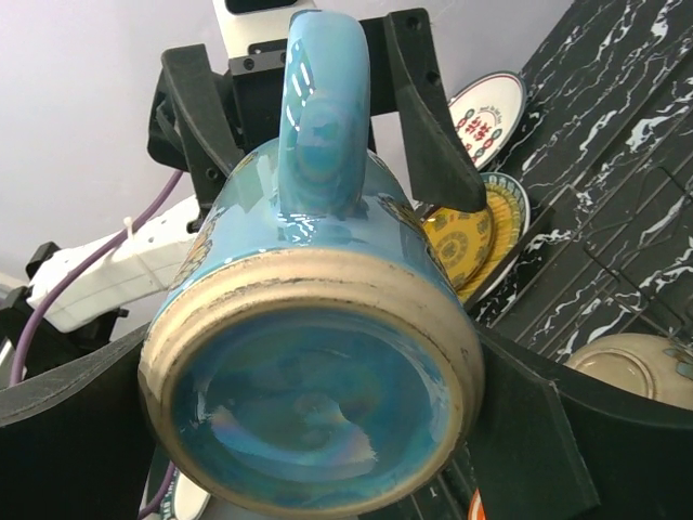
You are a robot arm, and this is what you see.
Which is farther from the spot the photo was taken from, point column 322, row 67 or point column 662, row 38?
Point column 662, row 38.
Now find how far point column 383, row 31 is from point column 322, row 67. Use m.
Around 0.18 m.
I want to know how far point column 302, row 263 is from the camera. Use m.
Around 0.09 m.
